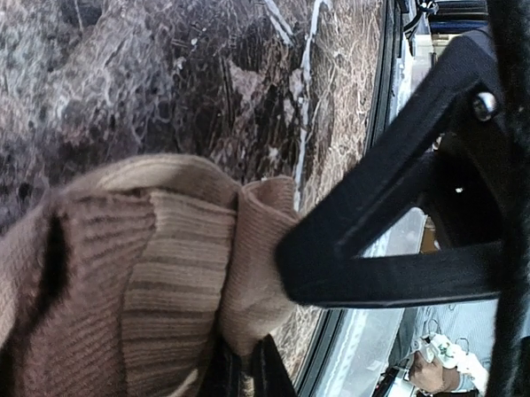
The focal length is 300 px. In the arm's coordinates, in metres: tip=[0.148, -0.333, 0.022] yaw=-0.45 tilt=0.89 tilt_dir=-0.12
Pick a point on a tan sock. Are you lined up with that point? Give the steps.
Tan sock: at (131, 282)
Going straight down, the gripper lands at: (220, 333)
Gap right in the image ≈ -0.036 m
Gap up in the image ≈ 0.038 m
Image right, in the arm's axes = (cos(yaw), sin(yaw)) = (cos(-0.45), sin(-0.45)) = (0.900, -0.435)
Image up, in the arm's axes = (-sin(yaw), cos(yaw)) = (0.435, 0.900)
Move = gap right × image right + gap up × image up = -0.036 × (0.900, -0.435) + 0.038 × (0.435, 0.900) = (-0.016, 0.050) m
Goal = tip + move = (0.148, -0.333) + (-0.016, 0.050) = (0.132, -0.283) m
Length of the move = √((-0.016)² + 0.050²) = 0.052 m
Lined up (within 0.02 m)? 0.052 ≥ 0.02, so no
